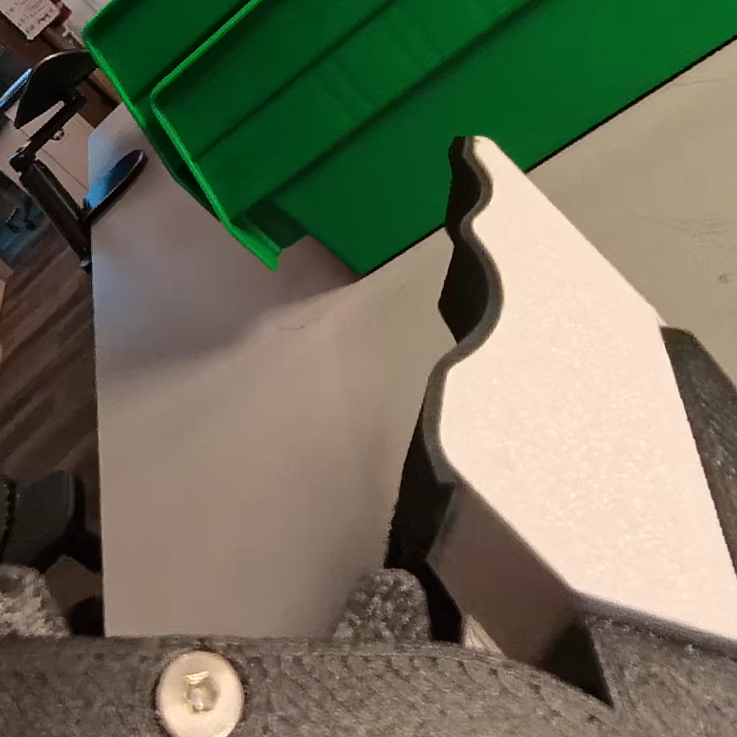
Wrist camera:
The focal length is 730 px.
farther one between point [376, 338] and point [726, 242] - point [376, 338]
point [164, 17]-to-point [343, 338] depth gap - 7.2 cm
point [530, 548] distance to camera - 7.4 cm
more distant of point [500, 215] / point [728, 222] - point [728, 222]
